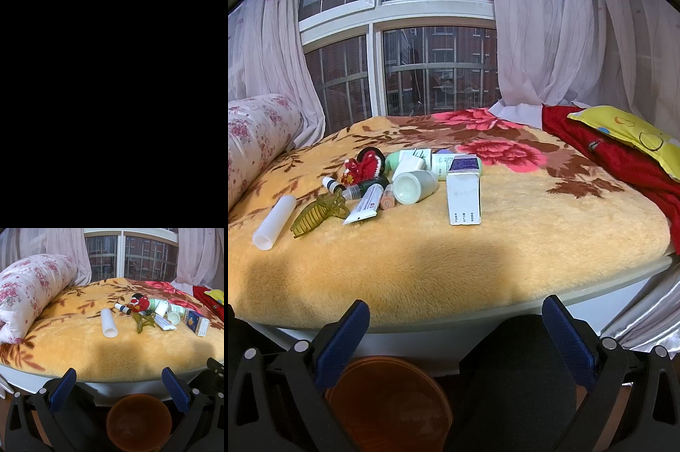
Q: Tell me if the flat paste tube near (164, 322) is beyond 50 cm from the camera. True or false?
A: false
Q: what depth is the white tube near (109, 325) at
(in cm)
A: approx. 22.0 cm
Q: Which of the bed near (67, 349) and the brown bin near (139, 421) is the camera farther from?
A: the brown bin
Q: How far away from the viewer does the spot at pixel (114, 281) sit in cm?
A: approx. 63.8 cm
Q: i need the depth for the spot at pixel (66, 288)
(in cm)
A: approx. 59.1 cm
